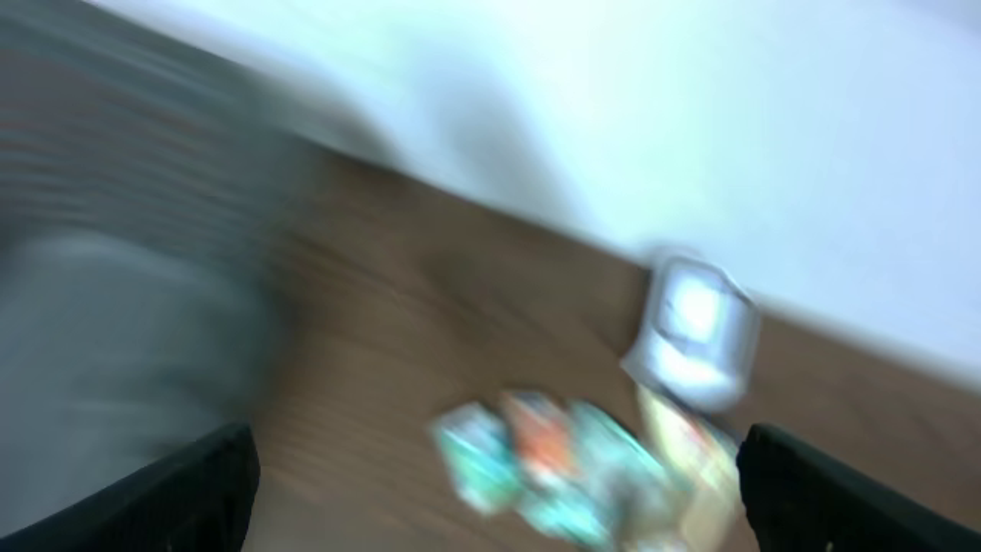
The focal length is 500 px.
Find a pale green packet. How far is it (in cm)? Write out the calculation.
Location: (468, 428)
Endpoints: (460, 406), (500, 509)
Size in the image = √((500 − 460)² + (509 − 406)²) = 110 px
Actual size ≈ 10.1 cm
Depth = focal length × actual size ÷ size in the image = 500 × 10.1 ÷ 110 = 45.9 cm
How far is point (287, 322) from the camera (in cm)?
49.5
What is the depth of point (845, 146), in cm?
38.0
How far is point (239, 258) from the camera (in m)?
0.441
